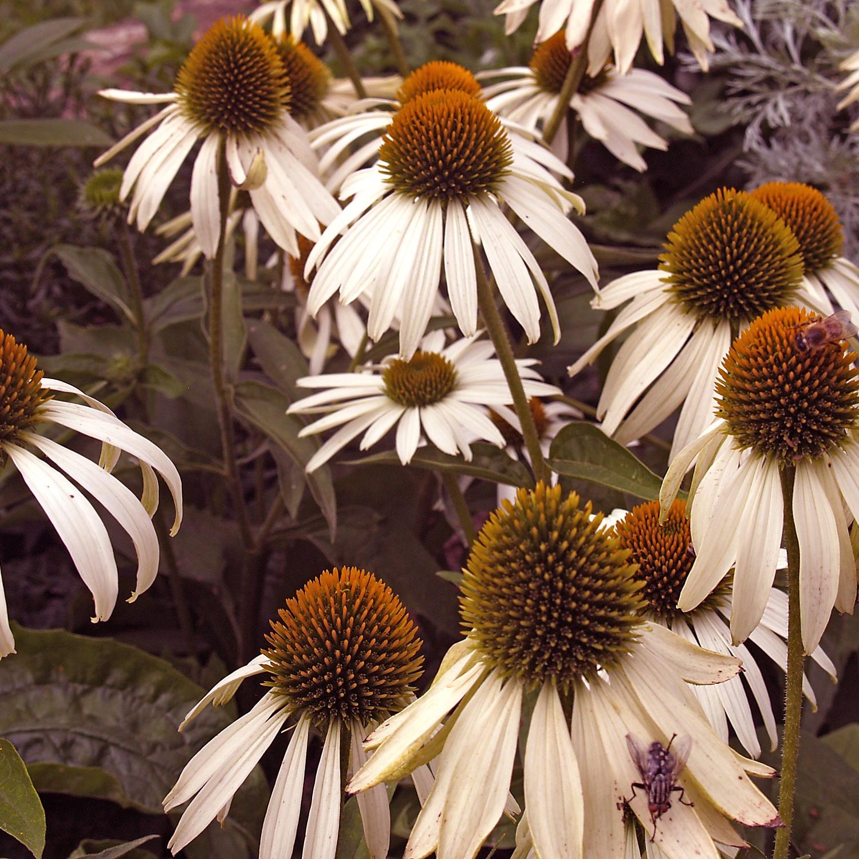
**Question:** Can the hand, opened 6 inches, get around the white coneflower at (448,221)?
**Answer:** yes

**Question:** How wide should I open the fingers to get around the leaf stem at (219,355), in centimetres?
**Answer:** 0.4 centimetres

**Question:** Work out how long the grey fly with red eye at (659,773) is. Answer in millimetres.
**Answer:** 17 millimetres

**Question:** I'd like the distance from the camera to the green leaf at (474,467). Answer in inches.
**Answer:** 13.0 inches

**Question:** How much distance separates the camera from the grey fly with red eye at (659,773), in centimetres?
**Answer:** 23.1 centimetres

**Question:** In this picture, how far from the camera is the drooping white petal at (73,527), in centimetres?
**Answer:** 26.0 centimetres

